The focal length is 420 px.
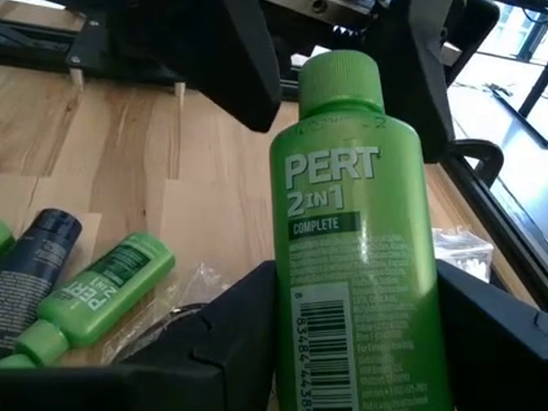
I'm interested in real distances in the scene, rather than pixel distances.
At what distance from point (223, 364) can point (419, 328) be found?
0.042m

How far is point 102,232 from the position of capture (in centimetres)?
32.7

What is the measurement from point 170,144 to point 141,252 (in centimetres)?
16.6

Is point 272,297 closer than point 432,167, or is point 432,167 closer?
point 272,297

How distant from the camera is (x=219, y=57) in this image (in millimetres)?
106

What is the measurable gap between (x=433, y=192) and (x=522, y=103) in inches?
118.00

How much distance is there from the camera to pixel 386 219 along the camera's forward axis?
86 millimetres

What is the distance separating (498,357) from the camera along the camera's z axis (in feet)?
0.219

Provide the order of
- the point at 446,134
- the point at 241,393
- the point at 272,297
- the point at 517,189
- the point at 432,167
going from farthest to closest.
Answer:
the point at 517,189 > the point at 432,167 > the point at 446,134 > the point at 272,297 > the point at 241,393

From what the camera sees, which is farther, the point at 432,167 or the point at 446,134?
the point at 432,167

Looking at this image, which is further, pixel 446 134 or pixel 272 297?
pixel 446 134

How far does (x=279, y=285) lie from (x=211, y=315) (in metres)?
0.022

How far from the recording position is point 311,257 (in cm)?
8.8

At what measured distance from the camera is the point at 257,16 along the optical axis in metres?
0.106

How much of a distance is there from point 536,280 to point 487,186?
17.4 centimetres

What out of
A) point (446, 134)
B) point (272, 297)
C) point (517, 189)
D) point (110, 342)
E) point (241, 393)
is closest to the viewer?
point (241, 393)

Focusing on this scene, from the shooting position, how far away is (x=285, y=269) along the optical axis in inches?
3.63

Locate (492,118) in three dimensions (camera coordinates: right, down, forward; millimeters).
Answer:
(1503, -596, 2733)

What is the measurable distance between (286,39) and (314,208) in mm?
110

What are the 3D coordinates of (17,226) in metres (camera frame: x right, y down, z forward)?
(-0.181, 0.015, 0.318)

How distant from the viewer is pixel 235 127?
1.556 ft

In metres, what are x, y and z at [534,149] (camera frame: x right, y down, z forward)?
(1.653, -0.354, 2.498)

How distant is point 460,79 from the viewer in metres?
3.153
